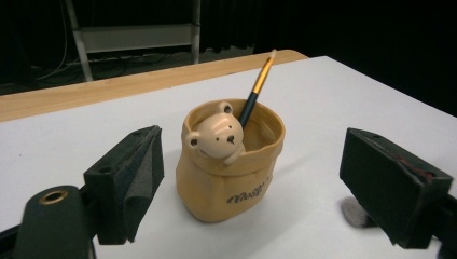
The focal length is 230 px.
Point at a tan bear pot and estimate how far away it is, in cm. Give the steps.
Position in the image: (222, 188)
Endpoints: (181, 153), (273, 168)
Size in the image = √((273 − 181)² + (168 − 153)²) = 93 px
True size ≈ 7.2 cm
Depth = focal length × true size / size in the image = 230 × 7.2 / 93 = 17.8 cm
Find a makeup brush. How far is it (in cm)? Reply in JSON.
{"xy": [251, 100], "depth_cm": 19.5}
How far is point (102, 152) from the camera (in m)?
0.24
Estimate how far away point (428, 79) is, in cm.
83.1
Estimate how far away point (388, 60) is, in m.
0.95
